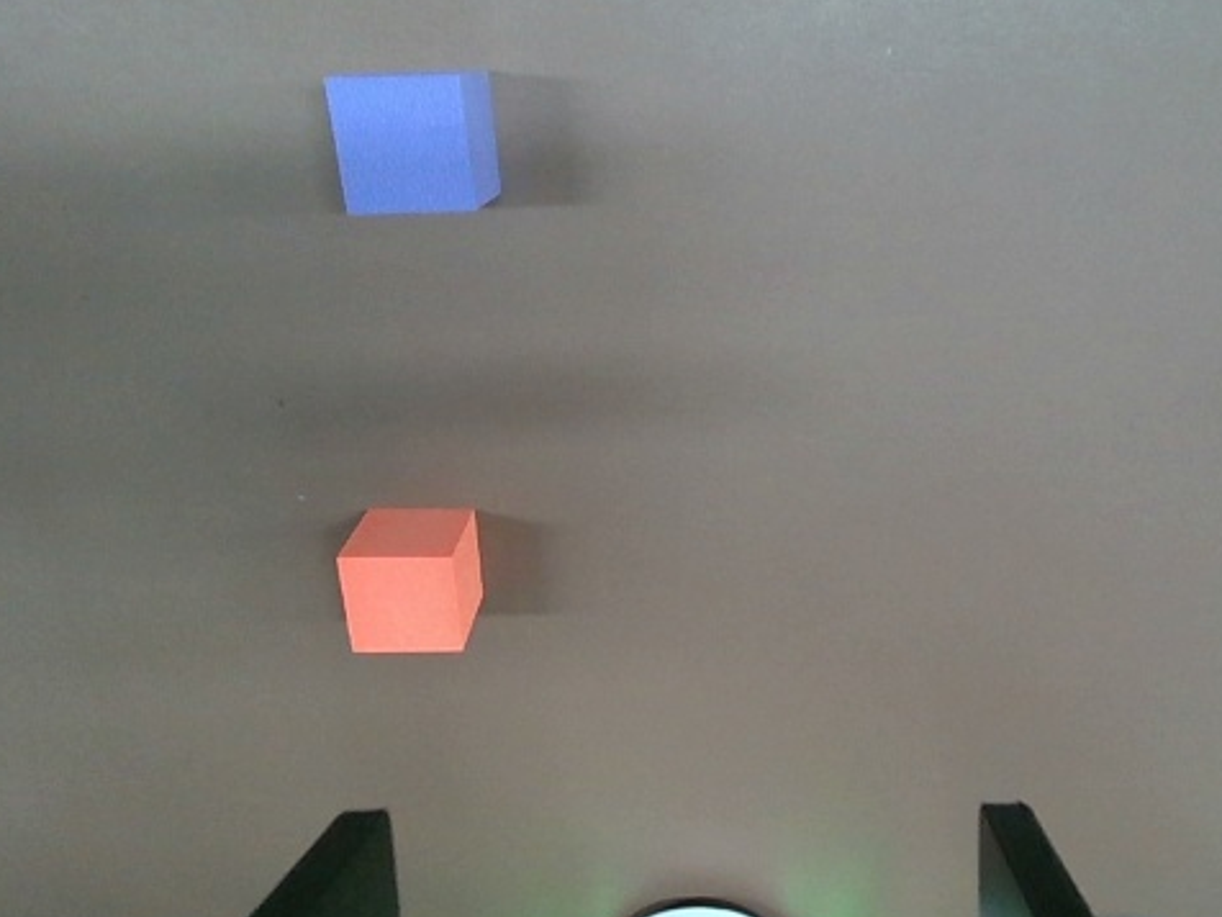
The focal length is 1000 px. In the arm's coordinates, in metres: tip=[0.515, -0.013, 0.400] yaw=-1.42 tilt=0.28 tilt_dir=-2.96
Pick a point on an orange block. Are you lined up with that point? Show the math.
Orange block: at (414, 586)
Where the gripper would land: (717, 287)
Error right in the picture ≈ -0.165 m
Error up in the picture ≈ -0.148 m
Picture right, in the arm's axes = (cos(yaw), sin(yaw)) = (cos(-1.42), sin(-1.42)) = (0.150, -0.989)
Picture up, in the arm's axes = (-sin(yaw), cos(yaw)) = (0.989, 0.150)
Move = error right × picture right + error up × picture up = -0.165 × (0.150, -0.989) + (-0.148) × (0.989, 0.150) = (-0.171, 0.141) m
Target = tip + move = (0.515, -0.013) + (-0.171, 0.141) = (0.344, 0.128) m
Distance to move = √((-0.171)² + 0.141²) = 0.222 m
Lined up (within 0.02 m)? 0.222 ≥ 0.02, so no
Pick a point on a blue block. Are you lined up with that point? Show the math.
Blue block: at (414, 134)
Where the gripper would land: (717, 287)
Error right in the picture ≈ -0.133 m
Error up in the picture ≈ 0.084 m
Picture right, in the arm's axes = (cos(yaw), sin(yaw)) = (cos(-1.42), sin(-1.42)) = (0.150, -0.989)
Picture up, in the arm's axes = (-sin(yaw), cos(yaw)) = (0.989, 0.150)
Move = error right × picture right + error up × picture up = -0.133 × (0.150, -0.989) + 0.084 × (0.989, 0.150) = (0.063, 0.144) m
Target = tip + move = (0.515, -0.013) + (0.063, 0.144) = (0.578, 0.131) m
Distance to move = √(0.063² + 0.144²) = 0.157 m
Lined up (within 0.02 m)? 0.157 ≥ 0.02, so no
